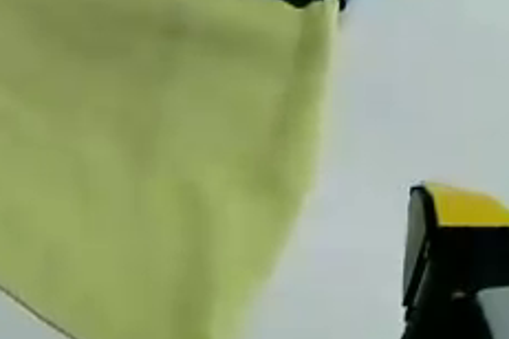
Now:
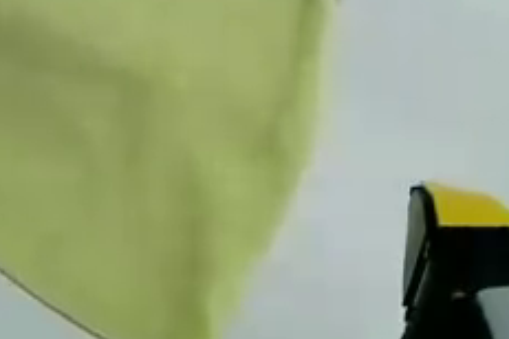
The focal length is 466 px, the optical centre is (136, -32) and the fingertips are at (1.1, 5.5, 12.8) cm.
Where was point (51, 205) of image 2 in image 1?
[52, 224]
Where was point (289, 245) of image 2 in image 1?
[291, 267]
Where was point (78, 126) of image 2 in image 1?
[79, 146]
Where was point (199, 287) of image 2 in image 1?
[201, 308]
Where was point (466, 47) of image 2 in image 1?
[466, 70]
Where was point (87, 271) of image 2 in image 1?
[88, 290]
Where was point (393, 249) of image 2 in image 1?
[393, 253]
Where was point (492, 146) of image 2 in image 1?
[490, 164]
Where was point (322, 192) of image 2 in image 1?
[324, 214]
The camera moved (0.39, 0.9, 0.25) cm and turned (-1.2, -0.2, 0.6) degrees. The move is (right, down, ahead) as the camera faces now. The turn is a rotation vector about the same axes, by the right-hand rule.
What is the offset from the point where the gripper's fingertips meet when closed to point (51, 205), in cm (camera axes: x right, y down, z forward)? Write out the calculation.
Same point in image 1: (52, 224)
Lens distortion: too large to triangulate
Depth ≈ 19.0 cm
Right of the camera ≈ -3.9 cm
Down from the camera ≈ 10.8 cm
Offset = (right, down, depth) − fingertips = (-3.9, 10.8, 19.0) − (1.1, 5.5, 12.8) = (-5.0, 5.3, 6.2) cm
Would the fingertips close on that exact spot? no
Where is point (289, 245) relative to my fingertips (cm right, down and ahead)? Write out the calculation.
Same point in image 1: (291, 267)
Lens distortion: too large to triangulate
Depth ≈ 16.8 cm
Right of the camera ≈ 6.6 cm
Down from the camera ≈ 12.0 cm
Offset = (right, down, depth) − fingertips = (6.6, 12.0, 16.8) − (1.1, 5.5, 12.8) = (5.5, 6.5, 4.0) cm
Would the fingertips close on that exact spot? no
